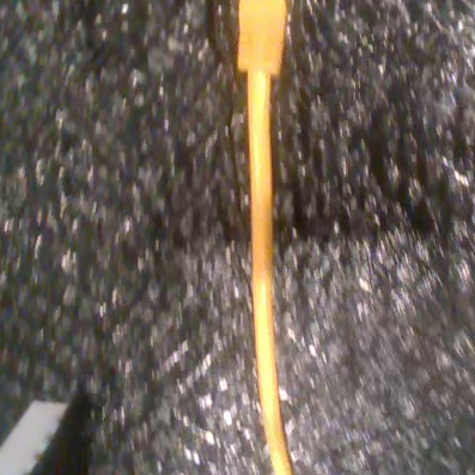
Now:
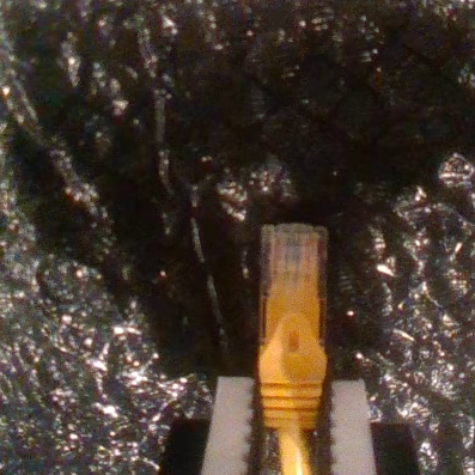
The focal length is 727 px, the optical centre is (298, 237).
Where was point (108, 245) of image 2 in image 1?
out of view
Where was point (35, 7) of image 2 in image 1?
out of view
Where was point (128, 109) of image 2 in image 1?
out of view
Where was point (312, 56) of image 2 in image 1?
out of view
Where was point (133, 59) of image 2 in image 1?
out of view
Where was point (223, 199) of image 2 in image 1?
out of view
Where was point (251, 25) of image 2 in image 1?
out of view
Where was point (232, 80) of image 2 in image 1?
out of view
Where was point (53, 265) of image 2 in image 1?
out of view
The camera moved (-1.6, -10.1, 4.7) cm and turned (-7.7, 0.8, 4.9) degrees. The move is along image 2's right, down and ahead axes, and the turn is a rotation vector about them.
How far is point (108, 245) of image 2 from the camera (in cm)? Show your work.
Match in image 1: out of view, so can't triangulate
Depth ≈ 12.7 cm
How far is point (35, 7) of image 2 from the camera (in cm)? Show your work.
Match in image 1: out of view, so can't triangulate
Depth ≈ 10.8 cm
